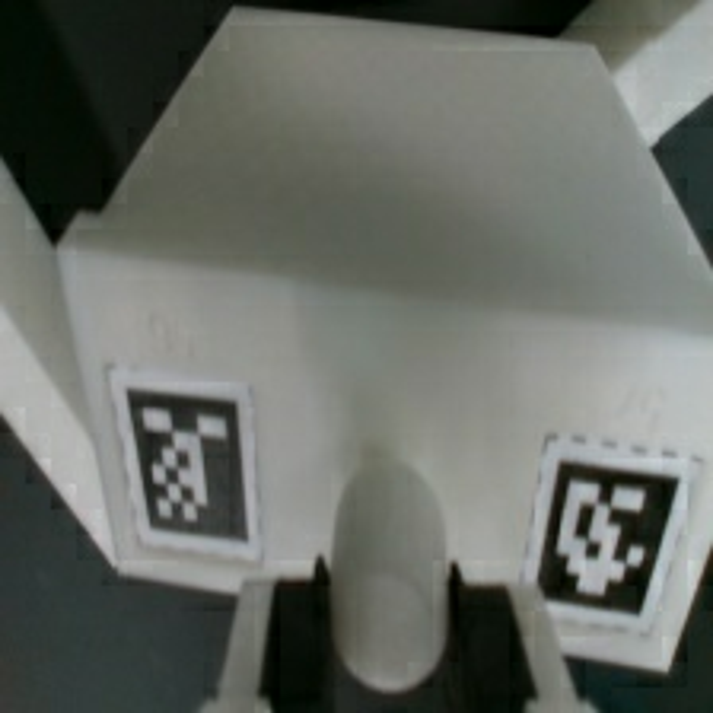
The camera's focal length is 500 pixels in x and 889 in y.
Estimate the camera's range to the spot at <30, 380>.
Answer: 7.1 inches
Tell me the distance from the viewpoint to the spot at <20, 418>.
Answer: 7.3 inches
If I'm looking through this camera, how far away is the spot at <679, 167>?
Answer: 7.6 inches
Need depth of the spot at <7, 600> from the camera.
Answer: 9.8 inches
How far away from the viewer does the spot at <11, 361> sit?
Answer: 7.0 inches
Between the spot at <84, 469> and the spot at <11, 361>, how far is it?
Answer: 1.3 inches
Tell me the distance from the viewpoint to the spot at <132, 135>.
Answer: 6.9 inches
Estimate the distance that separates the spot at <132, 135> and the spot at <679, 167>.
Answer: 8.0 inches
